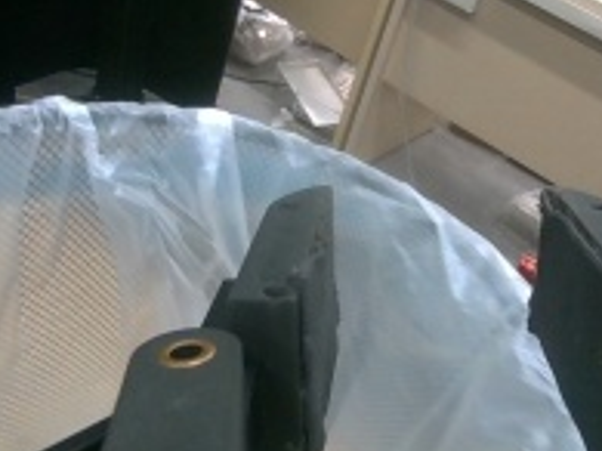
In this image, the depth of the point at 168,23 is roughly 51.2 in.
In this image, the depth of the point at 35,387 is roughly 12.0 in.
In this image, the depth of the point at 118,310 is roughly 11.8 in.
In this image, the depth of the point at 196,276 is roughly 11.6 in.
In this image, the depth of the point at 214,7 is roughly 51.1 in.
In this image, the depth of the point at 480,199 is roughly 76.0 in.
